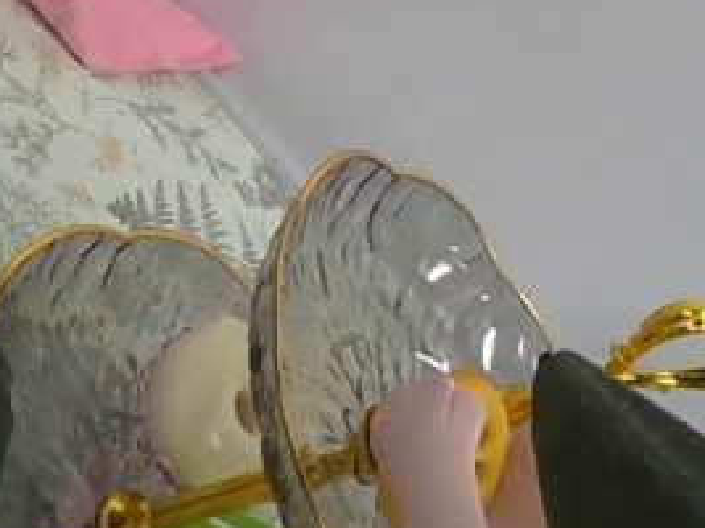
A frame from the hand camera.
The image puts pixel (38,135) at a depth of 57.5 cm.
Measured from the camera, pixel (450,183) is 75.8 cm away.
Measured from the camera, the farther of pixel (172,399) and pixel (339,133) is pixel (339,133).
Relative to the camera, pixel (33,426) sits at a depth of 35.8 cm.
The actual distance between pixel (33,426) and pixel (405,51) is close to 40.9 cm.
Seen from the camera, pixel (632,270) lies at a depth of 77.9 cm.
